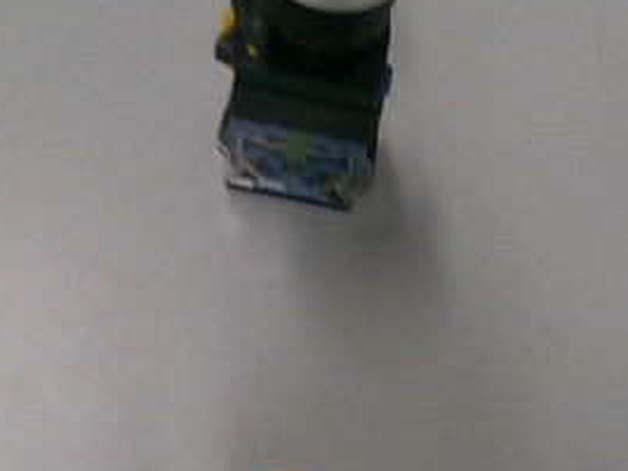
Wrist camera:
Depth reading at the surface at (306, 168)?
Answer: 22.6 cm
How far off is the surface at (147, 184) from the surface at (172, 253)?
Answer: 2.1 cm
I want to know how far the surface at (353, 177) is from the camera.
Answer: 22.8 cm
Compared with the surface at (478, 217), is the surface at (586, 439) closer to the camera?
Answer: Yep
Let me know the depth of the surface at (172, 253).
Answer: 22.1 cm
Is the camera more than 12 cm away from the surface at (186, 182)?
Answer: Yep
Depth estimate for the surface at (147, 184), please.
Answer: 23.1 cm
